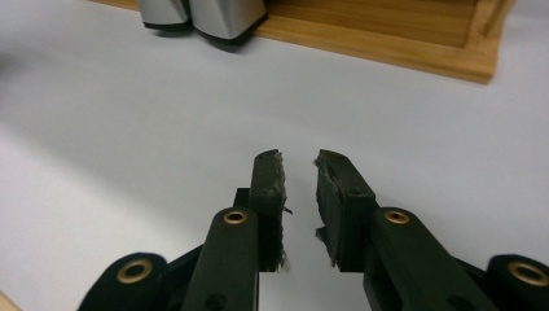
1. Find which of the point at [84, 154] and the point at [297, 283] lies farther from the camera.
the point at [84, 154]
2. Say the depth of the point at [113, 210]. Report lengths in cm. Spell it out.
eighteen centimetres
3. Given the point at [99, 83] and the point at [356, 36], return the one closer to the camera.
the point at [356, 36]
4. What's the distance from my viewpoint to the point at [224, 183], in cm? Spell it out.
eighteen centimetres
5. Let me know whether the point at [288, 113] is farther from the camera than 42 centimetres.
no
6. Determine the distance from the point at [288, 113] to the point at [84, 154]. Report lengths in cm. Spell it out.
fifteen centimetres
